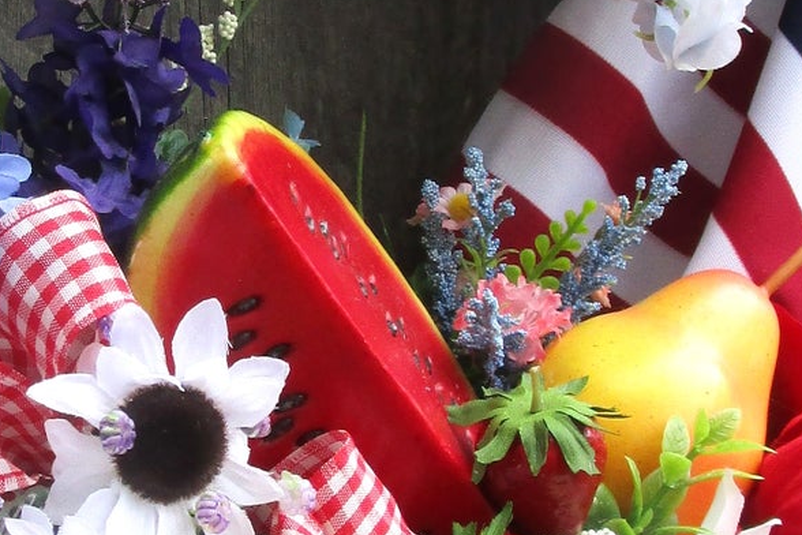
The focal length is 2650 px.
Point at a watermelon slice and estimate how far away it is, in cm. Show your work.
Position in the image: (313, 314)
Edge pixels: (190, 158), (483, 520)
Span in the image = sqrt((483 - 190)**2 + (520 - 158)**2) = 466 px
Actual span ~ 11.8 cm
Depth = focal length * actual span / span in the image = 2650 * 11.8 / 466 = 67.1 cm
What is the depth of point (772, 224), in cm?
79.2
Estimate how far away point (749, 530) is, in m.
0.69
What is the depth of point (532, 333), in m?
0.70
